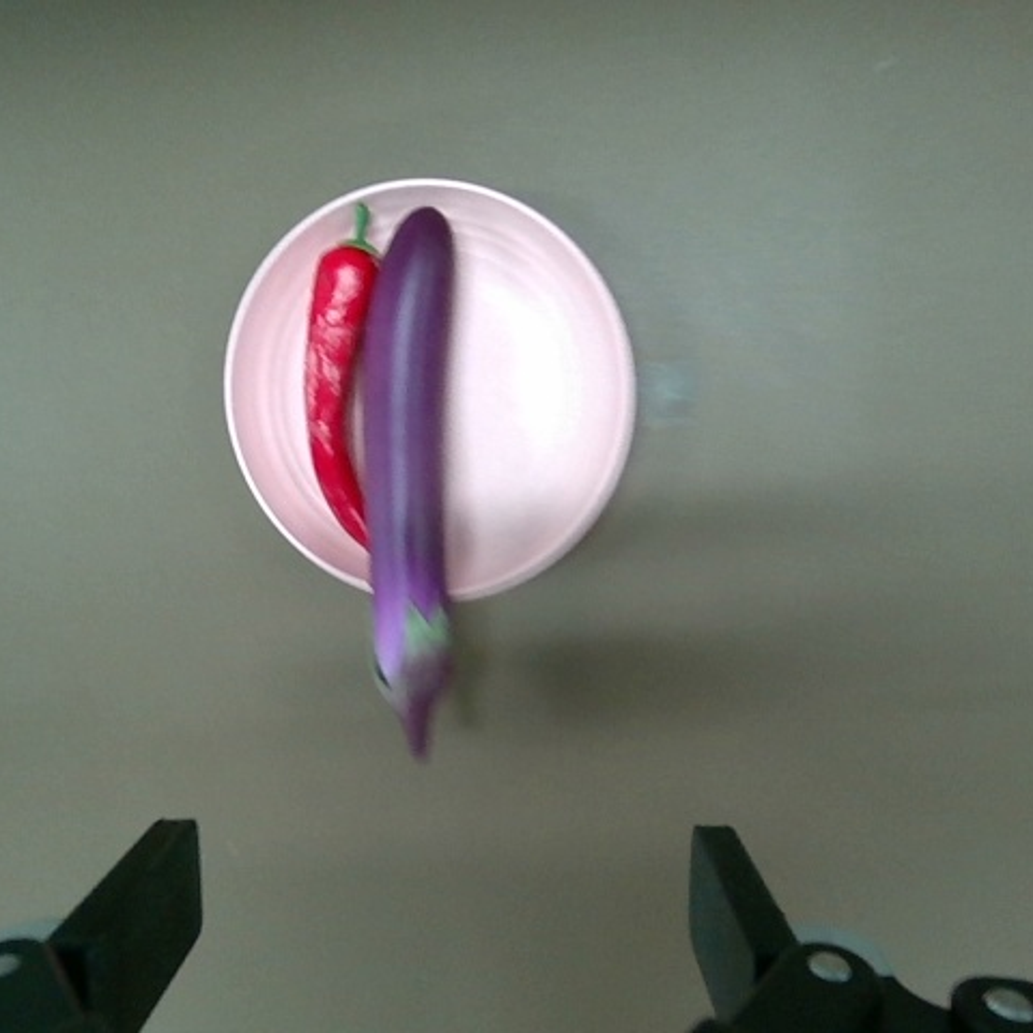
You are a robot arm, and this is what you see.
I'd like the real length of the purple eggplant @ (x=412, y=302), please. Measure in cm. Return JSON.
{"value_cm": 23.6}

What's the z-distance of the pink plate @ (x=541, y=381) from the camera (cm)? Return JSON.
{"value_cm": 40.6}

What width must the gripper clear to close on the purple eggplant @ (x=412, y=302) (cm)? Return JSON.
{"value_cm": 3.6}

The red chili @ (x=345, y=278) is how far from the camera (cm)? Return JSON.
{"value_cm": 39.2}

